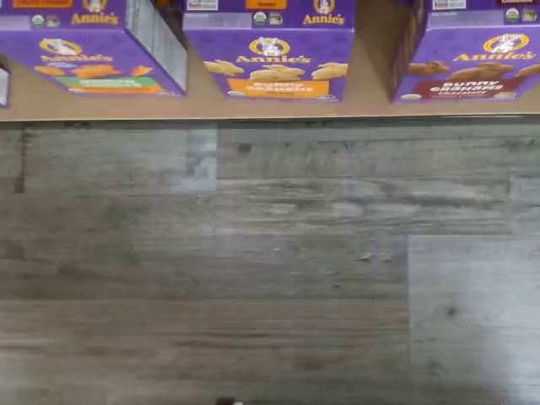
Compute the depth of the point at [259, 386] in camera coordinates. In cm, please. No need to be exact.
65 cm from the camera.

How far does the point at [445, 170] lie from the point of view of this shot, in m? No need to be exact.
Depth: 0.65 m.

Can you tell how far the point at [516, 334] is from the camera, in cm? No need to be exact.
It's roughly 63 cm from the lens.

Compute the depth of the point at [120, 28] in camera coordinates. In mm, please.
Depth: 424 mm.

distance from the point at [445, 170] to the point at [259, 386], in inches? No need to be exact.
roughly 14 in

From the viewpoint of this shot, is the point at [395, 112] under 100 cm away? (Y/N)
Y.

